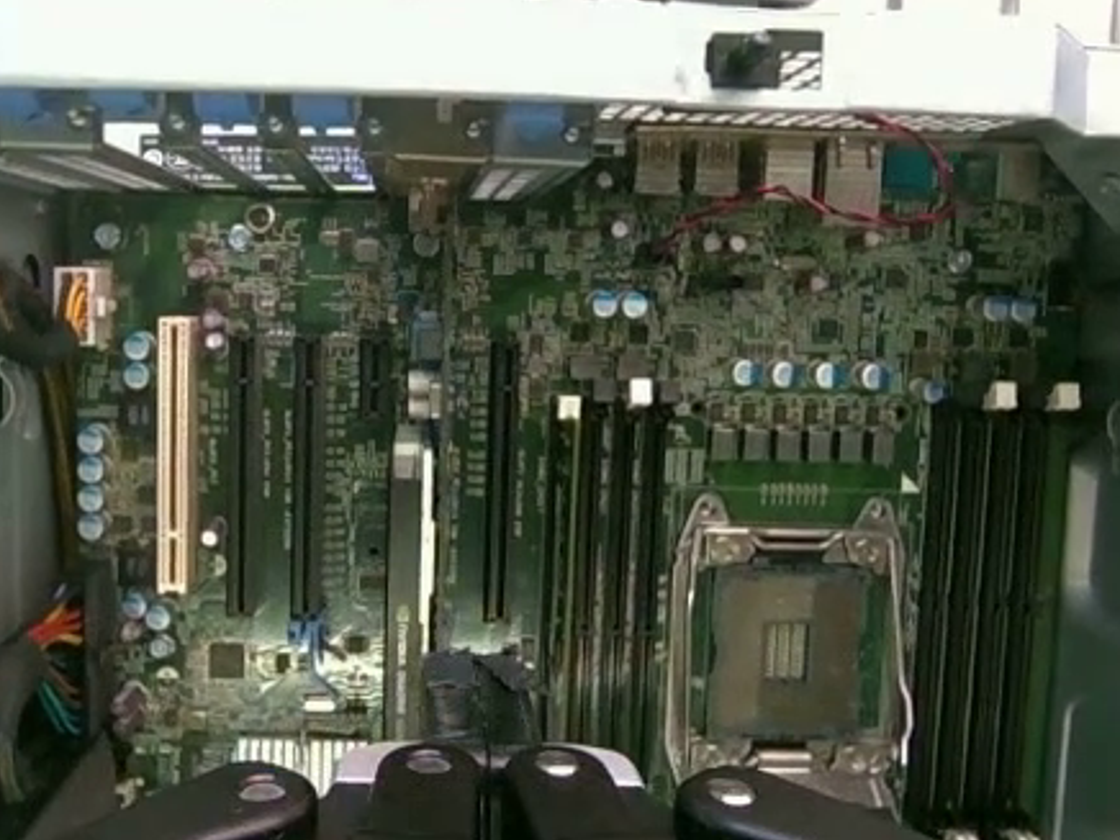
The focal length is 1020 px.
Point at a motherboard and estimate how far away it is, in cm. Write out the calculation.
Position in the image: (597, 432)
Endpoints: (79, 451), (970, 473)
Size in the image = √((970 − 79)² + (473 − 451)²) = 891 px
Actual size ≈ 28.4 cm
Distance from the camera = focal length × actual size ÷ size in the image = 1020 × 28.4 ÷ 891 = 32.5 cm
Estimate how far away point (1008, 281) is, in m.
0.323
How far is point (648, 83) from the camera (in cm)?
16.9
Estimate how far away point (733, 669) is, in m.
0.329
